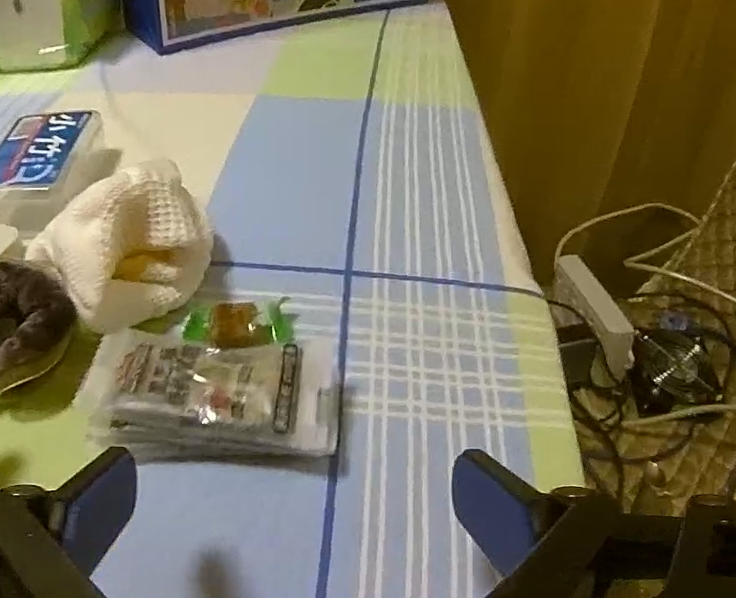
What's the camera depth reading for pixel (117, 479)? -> About 11.3 cm.
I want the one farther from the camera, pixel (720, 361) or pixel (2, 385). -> Pixel (720, 361).
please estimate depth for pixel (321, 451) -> About 20.5 cm.
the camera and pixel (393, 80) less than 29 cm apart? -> No.
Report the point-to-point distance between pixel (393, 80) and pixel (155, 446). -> About 32.8 cm.
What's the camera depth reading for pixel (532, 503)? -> About 9.9 cm.
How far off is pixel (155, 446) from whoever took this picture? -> About 20.6 cm.
